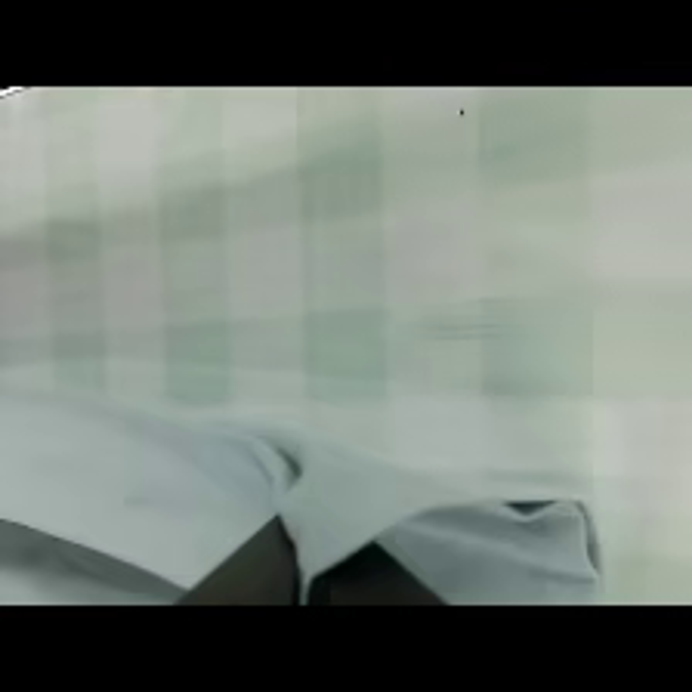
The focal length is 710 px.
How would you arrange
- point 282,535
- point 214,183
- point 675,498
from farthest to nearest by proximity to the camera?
point 214,183 → point 675,498 → point 282,535

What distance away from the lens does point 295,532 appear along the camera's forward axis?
17.1cm

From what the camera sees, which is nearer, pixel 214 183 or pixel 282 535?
pixel 282 535

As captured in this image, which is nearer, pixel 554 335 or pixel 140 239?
pixel 554 335

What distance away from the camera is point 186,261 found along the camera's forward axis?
35.6 cm

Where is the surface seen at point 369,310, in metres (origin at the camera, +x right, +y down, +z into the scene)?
(0.030, -0.032, 0.306)

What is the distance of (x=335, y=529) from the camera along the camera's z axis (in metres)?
0.17

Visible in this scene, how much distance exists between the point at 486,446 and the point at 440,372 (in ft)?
0.12

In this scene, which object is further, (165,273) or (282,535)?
(165,273)

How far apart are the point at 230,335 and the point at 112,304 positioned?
8.1cm

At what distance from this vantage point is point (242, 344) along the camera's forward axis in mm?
342

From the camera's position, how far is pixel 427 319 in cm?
29.2

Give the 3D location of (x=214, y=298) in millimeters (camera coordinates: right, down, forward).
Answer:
(-42, -43, 349)

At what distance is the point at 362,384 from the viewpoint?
30.9cm

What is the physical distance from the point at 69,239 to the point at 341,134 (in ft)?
0.58

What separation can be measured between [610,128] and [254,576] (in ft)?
0.69

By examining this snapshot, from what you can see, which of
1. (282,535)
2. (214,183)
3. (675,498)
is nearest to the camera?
(282,535)

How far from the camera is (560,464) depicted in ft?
0.88

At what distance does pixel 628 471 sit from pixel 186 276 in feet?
0.72

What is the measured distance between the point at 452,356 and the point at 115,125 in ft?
0.73

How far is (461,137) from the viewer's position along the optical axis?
28.1 centimetres

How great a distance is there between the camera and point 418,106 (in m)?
0.29

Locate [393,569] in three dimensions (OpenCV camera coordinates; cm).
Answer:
(1.9, 3.8, 14.7)
